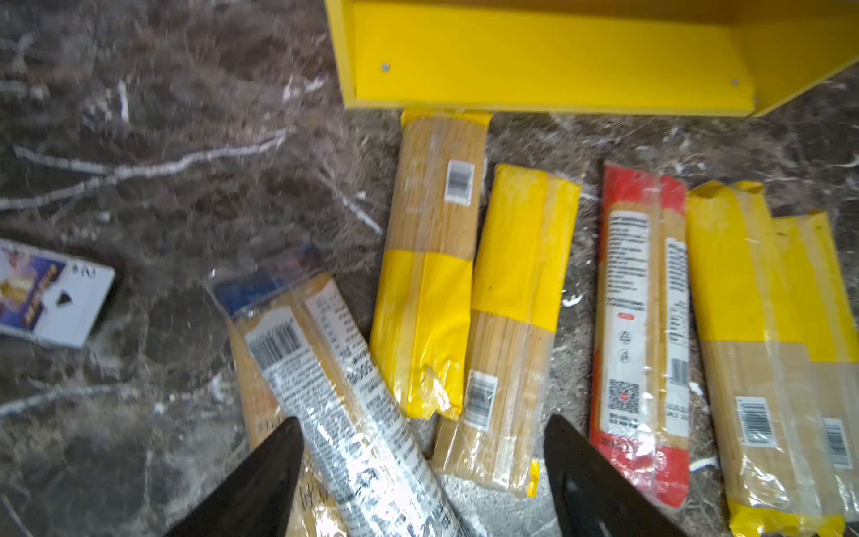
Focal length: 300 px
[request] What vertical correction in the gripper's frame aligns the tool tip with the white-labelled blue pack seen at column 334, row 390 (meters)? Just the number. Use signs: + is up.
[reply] -0.078
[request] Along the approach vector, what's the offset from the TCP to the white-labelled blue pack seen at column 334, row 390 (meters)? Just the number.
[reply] 0.083
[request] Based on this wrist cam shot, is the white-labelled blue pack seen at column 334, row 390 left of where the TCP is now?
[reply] yes
